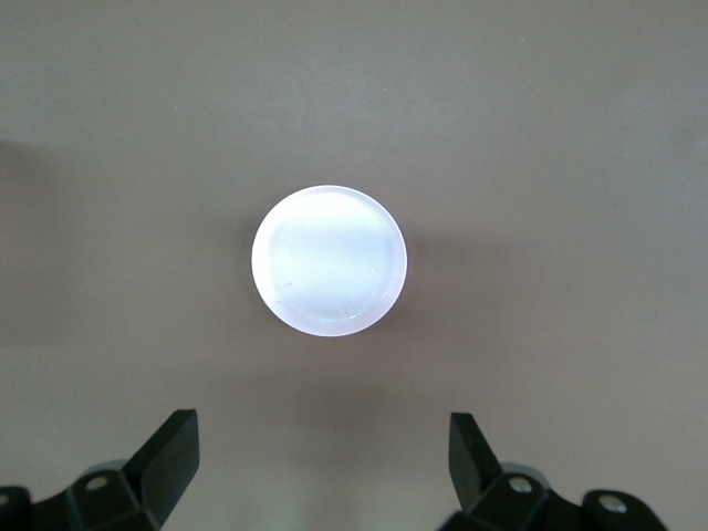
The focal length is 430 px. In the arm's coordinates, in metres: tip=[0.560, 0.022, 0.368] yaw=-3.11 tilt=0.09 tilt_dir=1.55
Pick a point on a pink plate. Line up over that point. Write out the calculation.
Pink plate: pixel (330, 260)
Going straight down, the gripper lands at: (345, 254)
Error right in the image: about -0.019 m
Error up in the image: about -0.007 m
Image right, in the arm's axes = (cos(yaw), sin(yaw)) = (cos(-3.11), sin(-3.11)) = (-1.000, -0.032)
Image up, in the arm's axes = (-sin(yaw), cos(yaw)) = (0.032, -1.000)
Move = error right * image right + error up * image up = -0.019 * (-1.000, -0.032) + (-0.007) * (0.032, -1.000) = (0.019, 0.008) m
Target = tip + move = (0.560, 0.022) + (0.019, 0.008) = (0.579, 0.030) m
Distance to move = sqrt(0.019^2 + 0.008^2) = 0.021 m
Lined up before the move (within 0.02 m)? 0.021 >= 0.02, so no
